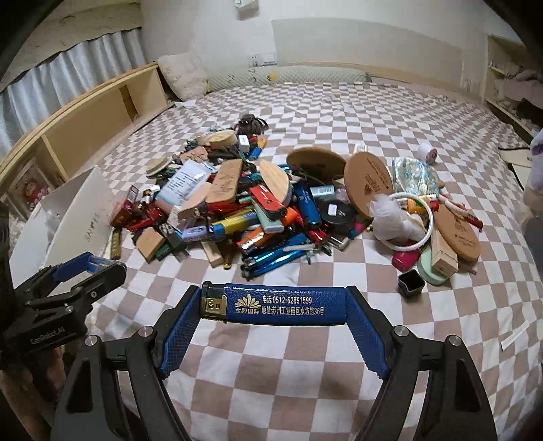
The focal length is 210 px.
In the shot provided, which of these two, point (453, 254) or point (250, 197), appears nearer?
point (453, 254)

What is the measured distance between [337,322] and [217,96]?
112.8 centimetres

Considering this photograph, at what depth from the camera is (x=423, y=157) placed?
336 mm

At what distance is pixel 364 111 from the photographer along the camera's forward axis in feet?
1.785

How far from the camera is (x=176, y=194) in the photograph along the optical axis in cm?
32.4

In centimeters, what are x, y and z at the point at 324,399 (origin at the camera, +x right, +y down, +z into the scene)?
(4.6, 15.0, 14.3)

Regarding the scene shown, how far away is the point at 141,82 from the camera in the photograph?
2.463ft

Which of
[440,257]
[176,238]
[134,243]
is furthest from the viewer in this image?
[134,243]

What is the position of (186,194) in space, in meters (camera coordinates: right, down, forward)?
(-0.146, -0.067, 0.328)

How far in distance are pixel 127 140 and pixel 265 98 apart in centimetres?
61.0

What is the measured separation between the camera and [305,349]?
0.178m

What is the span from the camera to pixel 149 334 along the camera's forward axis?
68 mm

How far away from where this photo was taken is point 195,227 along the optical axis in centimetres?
30.7

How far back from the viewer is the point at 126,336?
0.643 ft

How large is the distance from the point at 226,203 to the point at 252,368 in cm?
20.6

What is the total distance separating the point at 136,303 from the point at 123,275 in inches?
4.87

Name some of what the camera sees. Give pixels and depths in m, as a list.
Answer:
- dark blue printed lighter [282,307]: 0.106 m
- small black cup [411,283]: 0.184 m

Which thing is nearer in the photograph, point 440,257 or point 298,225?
point 440,257
